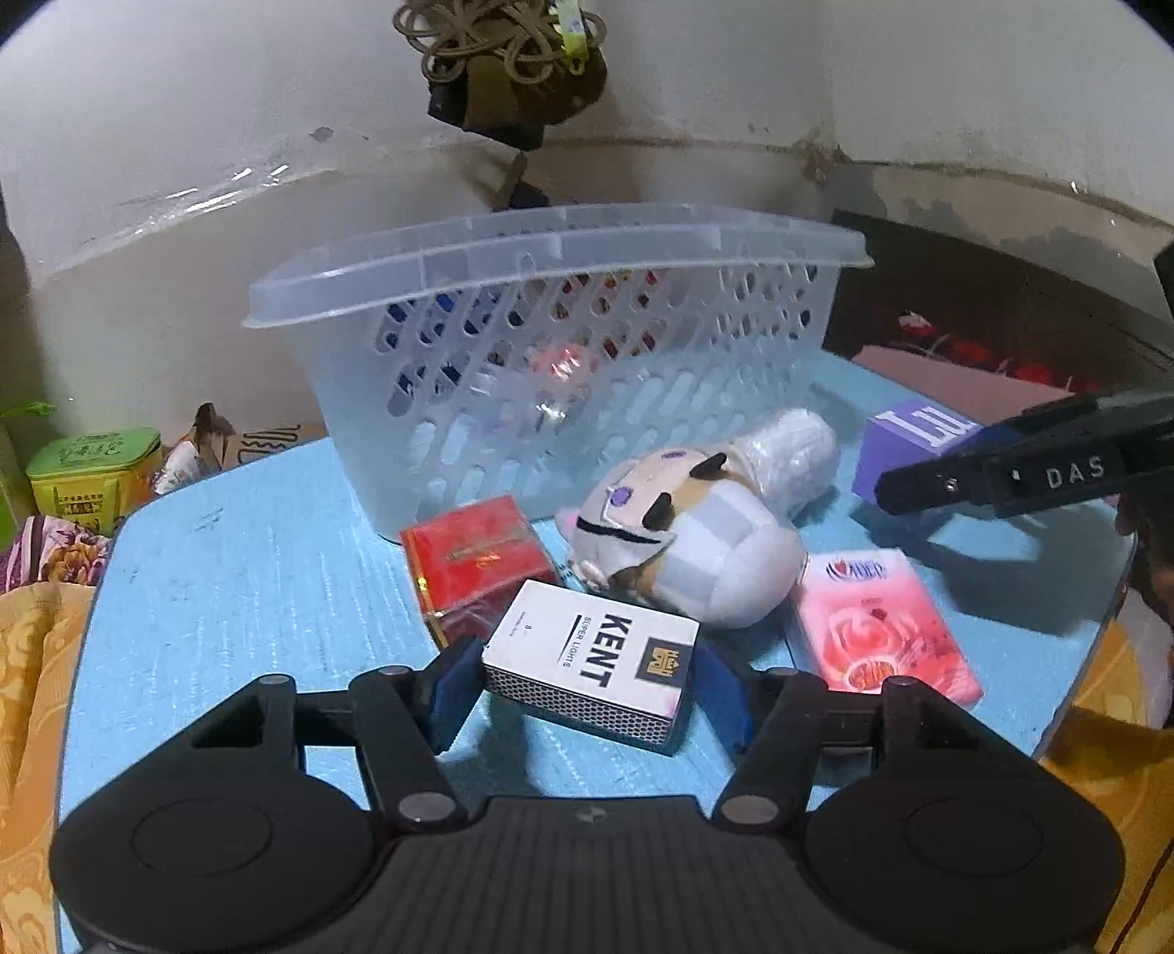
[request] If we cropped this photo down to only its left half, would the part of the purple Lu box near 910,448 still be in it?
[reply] No
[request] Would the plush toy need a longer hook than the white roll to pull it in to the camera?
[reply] No
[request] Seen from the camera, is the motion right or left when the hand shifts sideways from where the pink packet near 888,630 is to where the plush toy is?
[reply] Left
